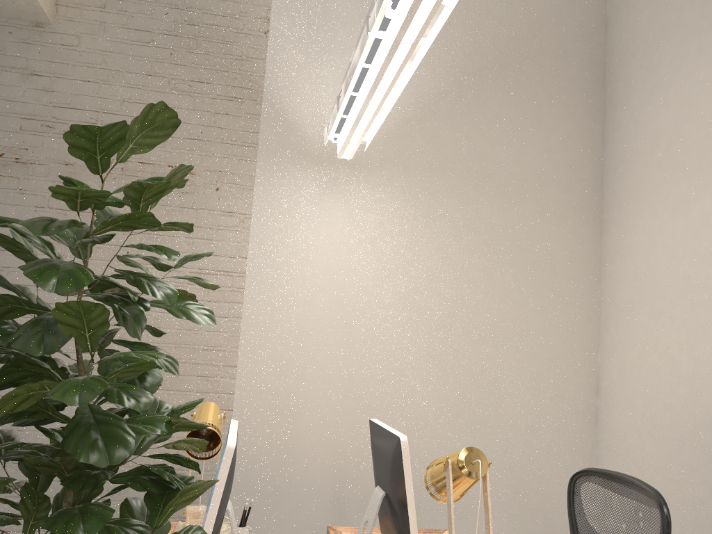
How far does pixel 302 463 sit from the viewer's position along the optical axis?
10.2ft

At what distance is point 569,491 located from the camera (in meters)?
2.48

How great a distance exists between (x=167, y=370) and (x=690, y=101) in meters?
2.87

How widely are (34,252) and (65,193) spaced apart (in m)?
0.30

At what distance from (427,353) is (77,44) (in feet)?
7.87

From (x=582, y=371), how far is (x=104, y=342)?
2.94 m

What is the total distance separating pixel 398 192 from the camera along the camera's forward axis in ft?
11.0

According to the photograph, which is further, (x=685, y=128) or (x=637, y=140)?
(x=637, y=140)

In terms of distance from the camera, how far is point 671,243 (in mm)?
2937

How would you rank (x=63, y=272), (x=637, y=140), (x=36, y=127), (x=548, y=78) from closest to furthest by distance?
1. (x=63, y=272)
2. (x=36, y=127)
3. (x=637, y=140)
4. (x=548, y=78)

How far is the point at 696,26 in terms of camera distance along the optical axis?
2.91m

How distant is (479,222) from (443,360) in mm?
785

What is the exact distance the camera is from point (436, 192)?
3.39 metres

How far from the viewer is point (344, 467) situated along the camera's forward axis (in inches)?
123

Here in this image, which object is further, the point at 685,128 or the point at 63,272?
the point at 685,128

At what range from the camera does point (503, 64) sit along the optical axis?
3.54 metres

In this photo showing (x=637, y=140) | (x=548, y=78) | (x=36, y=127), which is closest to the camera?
(x=36, y=127)

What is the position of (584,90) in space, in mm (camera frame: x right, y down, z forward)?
(1340, -1090, 3617)

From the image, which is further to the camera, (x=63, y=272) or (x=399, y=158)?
(x=399, y=158)

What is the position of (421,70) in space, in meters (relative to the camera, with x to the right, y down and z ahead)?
(0.37, -1.15, 3.45)

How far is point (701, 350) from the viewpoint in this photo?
2.68 m

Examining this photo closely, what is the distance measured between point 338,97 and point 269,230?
923 mm

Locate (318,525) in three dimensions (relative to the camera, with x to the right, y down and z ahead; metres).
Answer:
(-0.19, 1.24, 3.08)
